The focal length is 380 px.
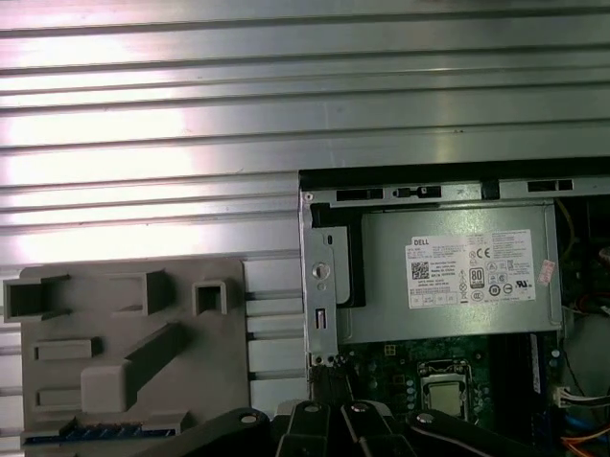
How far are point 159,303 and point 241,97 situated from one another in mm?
220

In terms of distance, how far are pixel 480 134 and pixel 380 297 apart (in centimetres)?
25.8

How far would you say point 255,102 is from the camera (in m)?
0.39

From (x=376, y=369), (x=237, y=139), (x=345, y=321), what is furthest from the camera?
(x=237, y=139)

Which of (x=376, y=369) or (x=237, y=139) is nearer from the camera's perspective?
(x=376, y=369)

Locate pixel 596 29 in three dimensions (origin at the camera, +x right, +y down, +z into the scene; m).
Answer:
(0.307, -0.210, 0.398)

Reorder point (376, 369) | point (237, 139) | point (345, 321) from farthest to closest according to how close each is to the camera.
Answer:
point (237, 139)
point (376, 369)
point (345, 321)

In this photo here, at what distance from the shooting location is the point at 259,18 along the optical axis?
391 millimetres

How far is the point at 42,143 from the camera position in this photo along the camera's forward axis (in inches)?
15.07

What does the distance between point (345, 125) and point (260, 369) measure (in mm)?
260

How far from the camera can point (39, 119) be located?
1.259 ft

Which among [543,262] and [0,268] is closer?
[543,262]

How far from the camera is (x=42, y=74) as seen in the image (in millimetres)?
386

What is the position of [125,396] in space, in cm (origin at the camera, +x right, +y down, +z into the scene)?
(-11.1, 10.4, 23.2)

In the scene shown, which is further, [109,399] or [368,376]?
[368,376]

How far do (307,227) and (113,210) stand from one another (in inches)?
10.19

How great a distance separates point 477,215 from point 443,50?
0.25 metres

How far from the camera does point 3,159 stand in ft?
1.25

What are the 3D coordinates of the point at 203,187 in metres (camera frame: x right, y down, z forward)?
(-0.102, -0.041, 0.383)

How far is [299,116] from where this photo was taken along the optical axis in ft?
1.27

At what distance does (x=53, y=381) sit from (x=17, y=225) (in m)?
0.16

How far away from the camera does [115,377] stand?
0.755 ft

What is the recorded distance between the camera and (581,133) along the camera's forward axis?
39.3 cm
